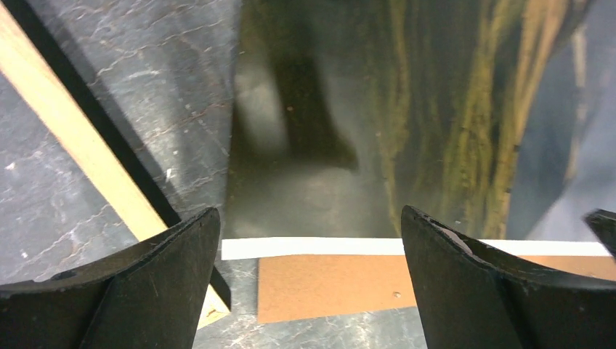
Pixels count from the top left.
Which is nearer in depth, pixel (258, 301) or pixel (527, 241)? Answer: Pixel (258, 301)
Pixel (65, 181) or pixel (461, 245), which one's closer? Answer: Pixel (461, 245)
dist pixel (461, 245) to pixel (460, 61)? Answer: 122 millimeters
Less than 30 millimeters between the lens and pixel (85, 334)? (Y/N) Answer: N
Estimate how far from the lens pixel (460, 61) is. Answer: 175 millimeters
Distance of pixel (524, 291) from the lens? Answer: 62 millimeters
